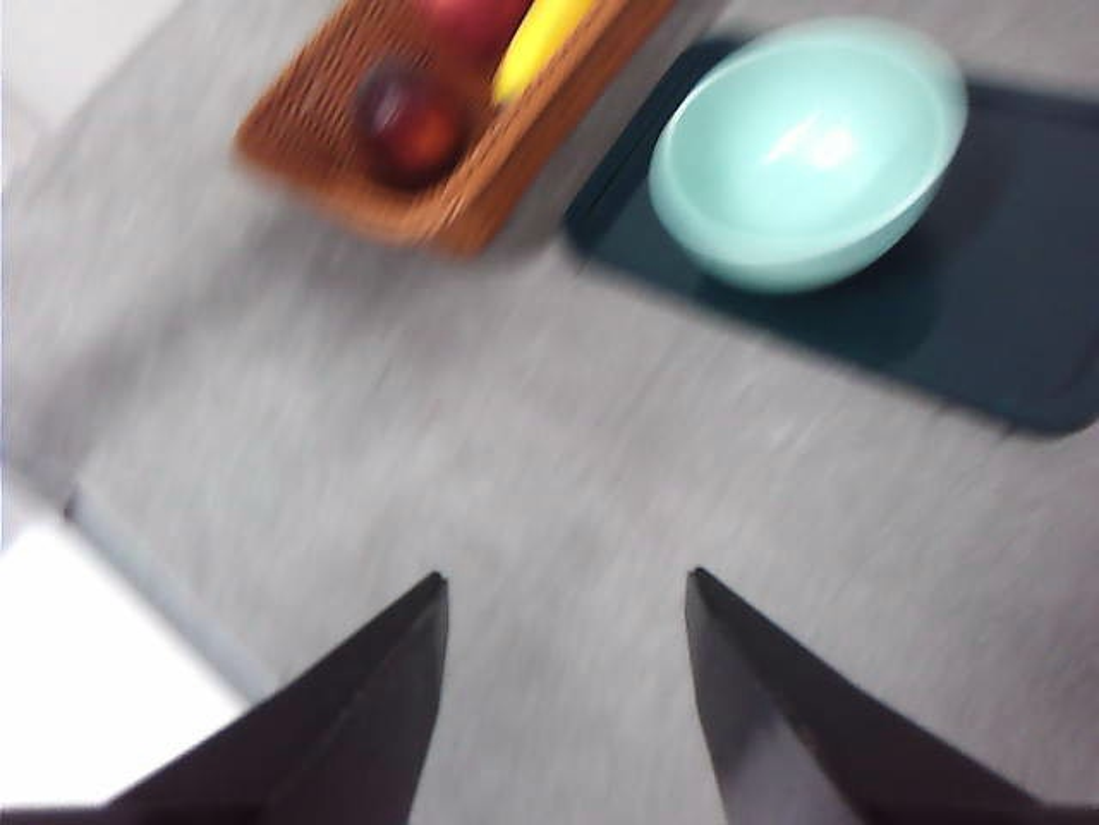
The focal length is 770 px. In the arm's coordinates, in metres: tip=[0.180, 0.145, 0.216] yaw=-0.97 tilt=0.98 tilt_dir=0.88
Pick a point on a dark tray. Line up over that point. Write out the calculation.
Dark tray: at (979, 310)
Going straight down, the gripper lands at: (769, 764)
Error right in the image: about 0.110 m
Error up in the image: about 0.169 m
Image right, in the arm's axes = (cos(yaw), sin(yaw)) = (cos(-0.97), sin(-0.97)) = (0.565, -0.825)
Image up, in the arm's axes = (-sin(yaw), cos(yaw)) = (0.825, 0.565)
Move = error right * image right + error up * image up = 0.110 * (0.565, -0.825) + 0.169 * (0.825, 0.565) = (0.202, 0.005) m
Target = tip + move = (0.180, 0.145) + (0.202, 0.005) = (0.382, 0.150) m
Distance to move = sqrt(0.202^2 + 0.005^2) = 0.202 m
Lined up already (within 0.02 m)? 0.202 >= 0.02, so no
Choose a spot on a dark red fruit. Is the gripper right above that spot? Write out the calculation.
Dark red fruit: at (409, 121)
Going straight down, the gripper lands at: (769, 764)
Error right in the image: about -0.144 m
Error up in the image: about 0.327 m
Image right, in the arm's axes = (cos(yaw), sin(yaw)) = (cos(-0.97), sin(-0.97)) = (0.565, -0.825)
Image up, in the arm's axes = (-sin(yaw), cos(yaw)) = (0.825, 0.565)
Move = error right * image right + error up * image up = -0.144 * (0.565, -0.825) + 0.327 * (0.825, 0.565) = (0.188, 0.304) m
Target = tip + move = (0.180, 0.145) + (0.188, 0.304) = (0.368, 0.449) m
Distance to move = sqrt(0.188^2 + 0.304^2) = 0.357 m
Lined up (within 0.02 m)? 0.357 >= 0.02, so no
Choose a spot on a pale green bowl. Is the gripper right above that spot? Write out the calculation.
Pale green bowl: at (811, 146)
Going straight down, the gripper lands at: (769, 764)
Error right in the image: about 0.060 m
Error up in the image: about 0.273 m
Image right, in the arm's axes = (cos(yaw), sin(yaw)) = (cos(-0.97), sin(-0.97)) = (0.565, -0.825)
Image up, in the arm's axes = (-sin(yaw), cos(yaw)) = (0.825, 0.565)
Move = error right * image right + error up * image up = 0.060 * (0.565, -0.825) + 0.273 * (0.825, 0.565) = (0.259, 0.105) m
Target = tip + move = (0.180, 0.145) + (0.259, 0.105) = (0.439, 0.250) m
Distance to move = sqrt(0.259^2 + 0.105^2) = 0.279 m
Lined up (within 0.02 m)? 0.279 >= 0.02, so no
